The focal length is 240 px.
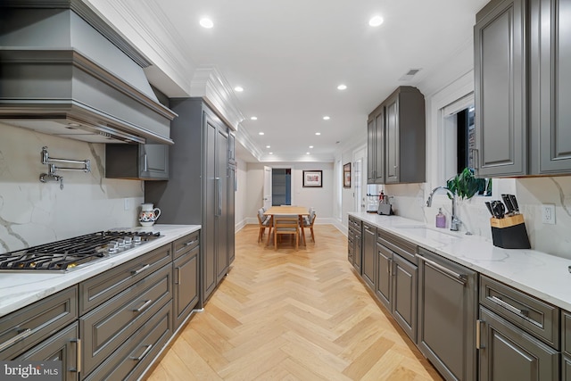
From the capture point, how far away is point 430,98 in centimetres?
287

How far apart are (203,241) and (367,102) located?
2.97 meters

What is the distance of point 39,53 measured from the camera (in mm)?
1127

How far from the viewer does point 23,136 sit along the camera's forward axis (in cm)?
144

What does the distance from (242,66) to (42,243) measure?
222 cm

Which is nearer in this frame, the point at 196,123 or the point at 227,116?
the point at 196,123

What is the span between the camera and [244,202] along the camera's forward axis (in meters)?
8.68

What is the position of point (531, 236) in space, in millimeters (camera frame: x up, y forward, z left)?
(-306, 1602, -1653)

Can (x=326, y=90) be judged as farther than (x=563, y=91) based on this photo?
Yes

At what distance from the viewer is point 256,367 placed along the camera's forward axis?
1.77 metres

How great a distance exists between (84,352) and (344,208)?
6.71 m

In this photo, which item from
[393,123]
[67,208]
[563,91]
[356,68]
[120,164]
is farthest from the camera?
[393,123]

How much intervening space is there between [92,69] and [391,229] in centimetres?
255

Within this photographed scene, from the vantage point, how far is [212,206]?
114 inches

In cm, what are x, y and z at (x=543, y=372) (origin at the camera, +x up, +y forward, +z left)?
(-71, 93, -101)

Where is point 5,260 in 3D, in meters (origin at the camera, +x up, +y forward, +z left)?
(-0.36, 1.22, 1.44)

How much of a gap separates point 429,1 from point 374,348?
2648 millimetres

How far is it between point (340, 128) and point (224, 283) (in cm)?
378

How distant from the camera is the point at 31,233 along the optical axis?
1473 mm

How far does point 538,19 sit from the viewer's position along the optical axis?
128 centimetres

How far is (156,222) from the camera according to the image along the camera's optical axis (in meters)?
2.59

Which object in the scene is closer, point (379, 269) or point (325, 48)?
point (325, 48)

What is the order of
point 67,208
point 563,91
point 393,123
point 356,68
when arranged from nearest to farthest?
point 563,91 < point 67,208 < point 356,68 < point 393,123
